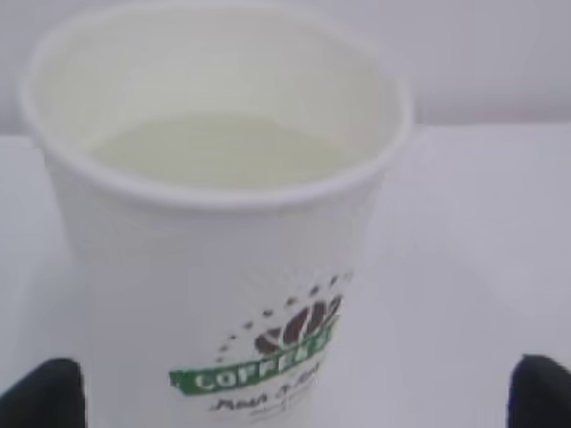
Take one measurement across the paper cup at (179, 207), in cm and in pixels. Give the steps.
True size ~ 13.4 cm
Opposite edges: (103, 417), (254, 4)
Size in pixels = sqrt((254 - 103)**2 + (417 - 4)**2) = 440 px
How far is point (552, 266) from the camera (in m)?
0.305
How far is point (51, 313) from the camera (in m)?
0.263
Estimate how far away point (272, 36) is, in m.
0.196
